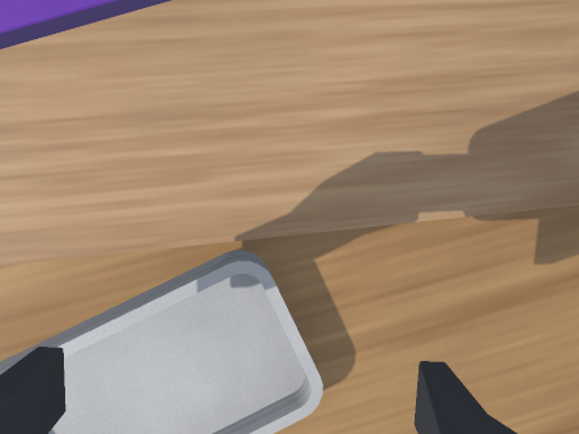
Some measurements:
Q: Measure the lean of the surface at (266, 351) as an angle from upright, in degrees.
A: about 90 degrees
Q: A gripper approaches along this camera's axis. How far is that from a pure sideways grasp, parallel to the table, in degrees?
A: about 76 degrees
